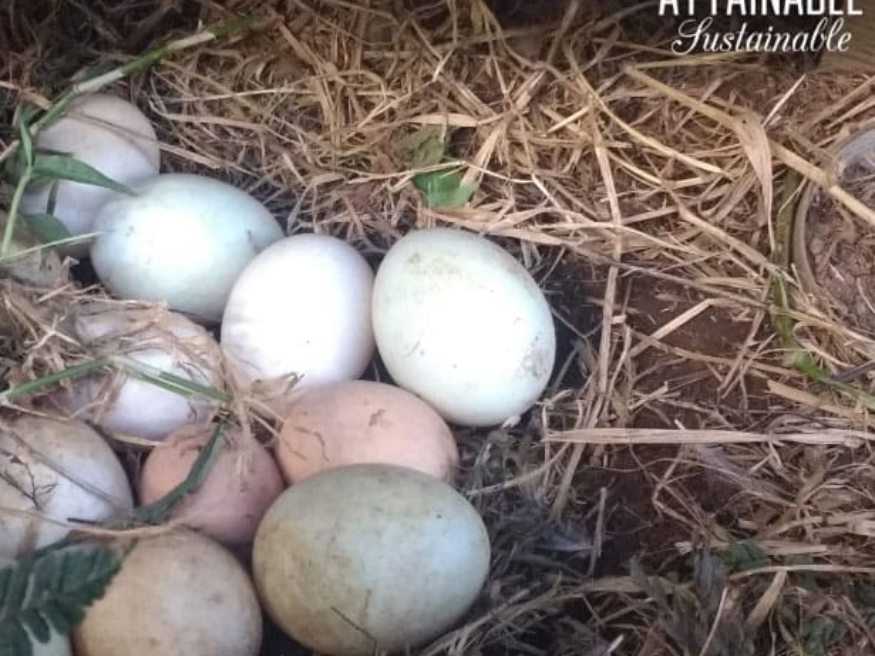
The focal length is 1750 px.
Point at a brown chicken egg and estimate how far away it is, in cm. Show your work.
Pixel: (363, 431)
Endpoints: (282, 429), (453, 436)
Span in pixels = sqrt((453 - 282)^2 + (436 - 429)^2) = 171 px
Physical span ≈ 5.1 cm
Distance = focal length * physical span / span in pixels = 1750 * 5.1 / 171 = 52.2 cm
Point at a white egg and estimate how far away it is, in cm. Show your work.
Pixel: (369, 558)
Endpoints: (252, 569), (488, 549)
Span in pixels = sqrt((488 - 252)^2 + (569 - 549)^2) = 237 px
Physical span ≈ 6.5 cm
Distance = focal length * physical span / span in pixels = 1750 * 6.5 / 237 = 48.0 cm
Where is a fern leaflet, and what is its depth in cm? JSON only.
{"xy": [17, 611], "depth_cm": 39.9}
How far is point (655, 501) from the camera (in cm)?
53.2
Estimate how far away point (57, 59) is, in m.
0.62
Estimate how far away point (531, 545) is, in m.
0.53
